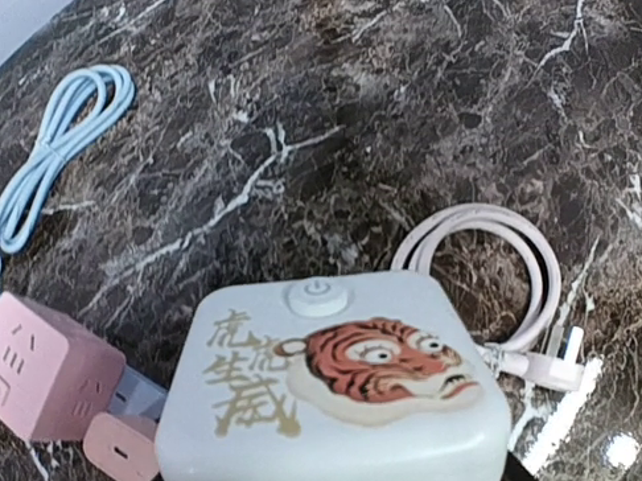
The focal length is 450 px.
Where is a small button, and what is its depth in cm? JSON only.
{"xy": [312, 297], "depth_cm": 9.4}
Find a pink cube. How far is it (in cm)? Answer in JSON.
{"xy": [41, 370], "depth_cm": 17.7}
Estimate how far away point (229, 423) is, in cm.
6.2
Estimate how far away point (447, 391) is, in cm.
6.5
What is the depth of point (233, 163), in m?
0.316
